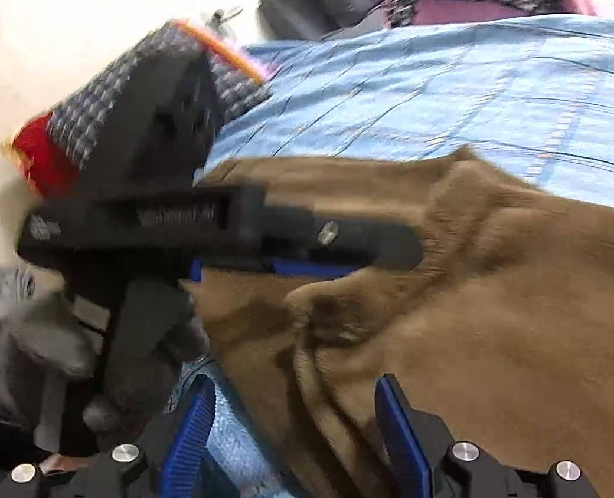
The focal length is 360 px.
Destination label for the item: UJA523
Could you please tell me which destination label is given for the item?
UJA523

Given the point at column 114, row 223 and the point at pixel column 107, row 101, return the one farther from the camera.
point at pixel column 107, row 101

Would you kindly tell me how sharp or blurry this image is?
Somewhat blurry, especially on the left.

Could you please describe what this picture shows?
A black robotic gripper arm with blue-lined fingers is near a crumpled brown cloth lying on a light blue patterned fabric surface, with another gripper's fingers visible at the bottom edge.

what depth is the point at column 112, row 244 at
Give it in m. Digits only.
0.119

